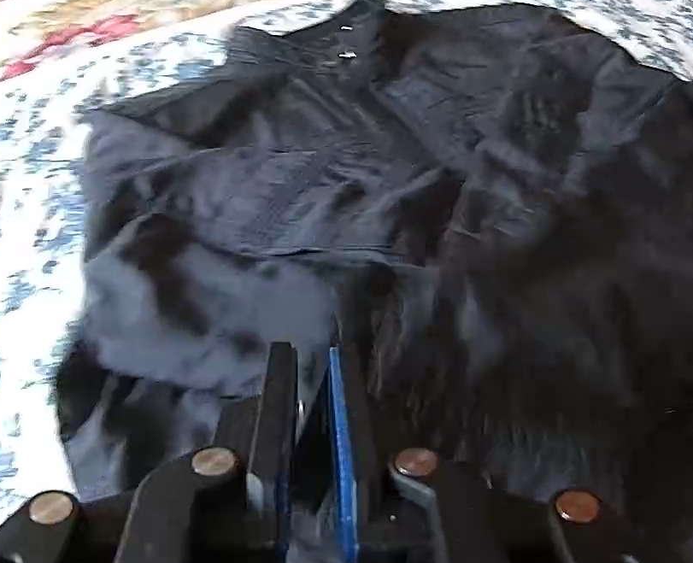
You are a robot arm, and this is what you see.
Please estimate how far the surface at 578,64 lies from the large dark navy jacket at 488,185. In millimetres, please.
175
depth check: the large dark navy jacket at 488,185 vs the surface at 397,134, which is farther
surface at 397,134
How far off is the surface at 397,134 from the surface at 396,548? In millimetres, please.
340
